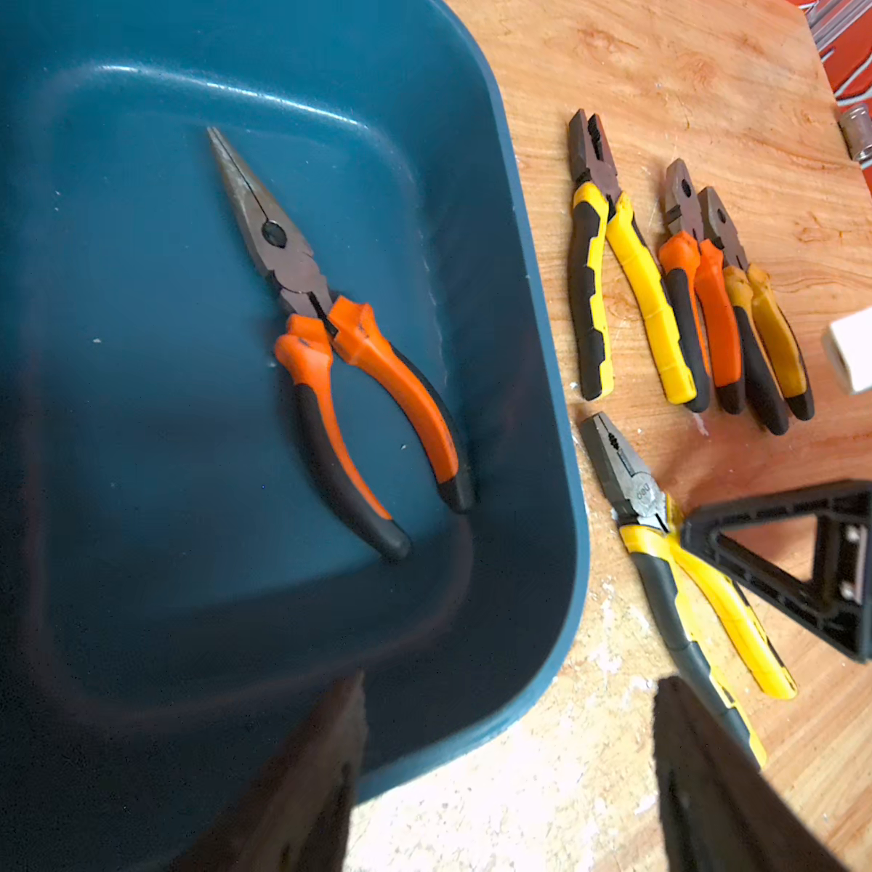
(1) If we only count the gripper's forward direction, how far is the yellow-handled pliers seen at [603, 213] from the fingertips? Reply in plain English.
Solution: 9.5 in forward.
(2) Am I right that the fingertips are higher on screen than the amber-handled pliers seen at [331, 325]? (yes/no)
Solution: No.
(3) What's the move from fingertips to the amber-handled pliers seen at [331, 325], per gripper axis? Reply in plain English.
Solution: Shift 2.5 in left, 1.4 in up and 4.7 in forward.
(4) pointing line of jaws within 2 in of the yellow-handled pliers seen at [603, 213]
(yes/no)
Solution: no
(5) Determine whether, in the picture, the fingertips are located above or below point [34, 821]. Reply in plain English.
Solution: In the picture, the fingertips are above point [34, 821].
